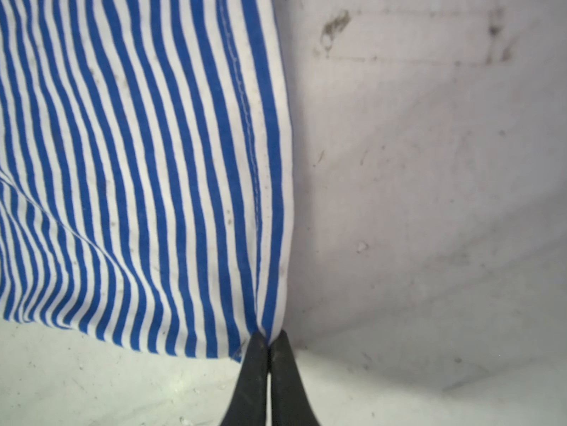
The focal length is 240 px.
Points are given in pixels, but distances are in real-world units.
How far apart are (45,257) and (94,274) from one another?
0.108 feet

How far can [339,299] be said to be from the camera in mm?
94

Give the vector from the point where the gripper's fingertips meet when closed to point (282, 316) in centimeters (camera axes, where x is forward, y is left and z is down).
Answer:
(-0.3, -0.6, -1.2)

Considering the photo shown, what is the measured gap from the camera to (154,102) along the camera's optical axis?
0.088 metres

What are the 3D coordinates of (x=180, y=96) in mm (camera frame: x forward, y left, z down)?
(85, 38, -40)

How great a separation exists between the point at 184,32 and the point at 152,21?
1.3 centimetres

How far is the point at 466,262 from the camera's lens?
0.083m

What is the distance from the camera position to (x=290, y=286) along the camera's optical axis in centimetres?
9.7

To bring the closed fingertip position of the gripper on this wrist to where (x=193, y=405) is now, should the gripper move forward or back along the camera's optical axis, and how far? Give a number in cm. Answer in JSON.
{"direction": "forward", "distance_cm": 2.5}

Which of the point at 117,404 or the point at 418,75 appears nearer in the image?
the point at 418,75

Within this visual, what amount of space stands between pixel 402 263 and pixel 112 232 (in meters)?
0.121

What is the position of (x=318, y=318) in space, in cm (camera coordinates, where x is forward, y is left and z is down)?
(9.7, -1.3, 3.9)

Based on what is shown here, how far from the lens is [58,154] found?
0.102 metres

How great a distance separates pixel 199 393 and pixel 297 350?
0.193ft

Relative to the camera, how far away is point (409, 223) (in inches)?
3.29

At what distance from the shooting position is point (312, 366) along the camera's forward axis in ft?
0.335

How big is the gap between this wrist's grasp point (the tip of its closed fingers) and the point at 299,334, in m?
0.014

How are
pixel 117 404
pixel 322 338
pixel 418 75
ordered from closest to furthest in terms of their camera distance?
pixel 418 75 < pixel 322 338 < pixel 117 404

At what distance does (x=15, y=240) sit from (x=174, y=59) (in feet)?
0.434

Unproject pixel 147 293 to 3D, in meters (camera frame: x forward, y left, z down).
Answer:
(0.111, 0.065, 0.036)

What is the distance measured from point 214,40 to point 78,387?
19.3 cm

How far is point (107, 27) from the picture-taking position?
8.4 centimetres

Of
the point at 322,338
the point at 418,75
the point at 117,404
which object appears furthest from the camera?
the point at 117,404

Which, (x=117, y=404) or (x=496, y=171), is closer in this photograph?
(x=496, y=171)

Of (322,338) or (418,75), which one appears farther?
(322,338)

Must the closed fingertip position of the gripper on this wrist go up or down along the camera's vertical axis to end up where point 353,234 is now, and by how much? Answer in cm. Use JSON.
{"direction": "up", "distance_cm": 4.2}

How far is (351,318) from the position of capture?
0.310 ft
